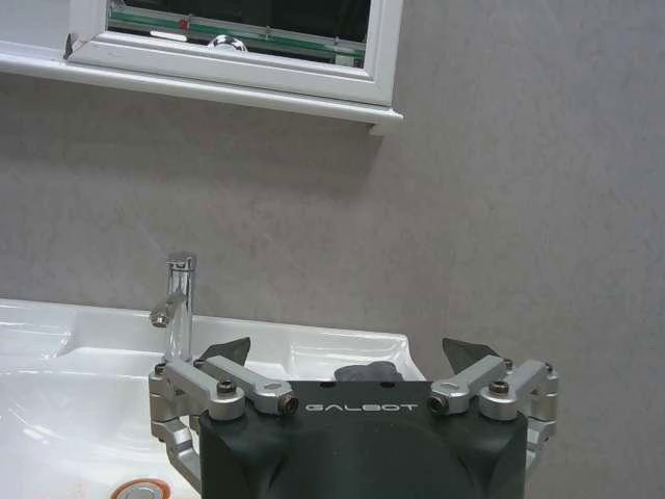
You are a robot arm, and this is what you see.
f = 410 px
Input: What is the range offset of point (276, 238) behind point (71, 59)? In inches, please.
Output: Approximately 6.3 inches.
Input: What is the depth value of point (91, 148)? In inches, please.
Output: Approximately 27.0 inches.
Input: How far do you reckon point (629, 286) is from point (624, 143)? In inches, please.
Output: Approximately 11.0 inches.
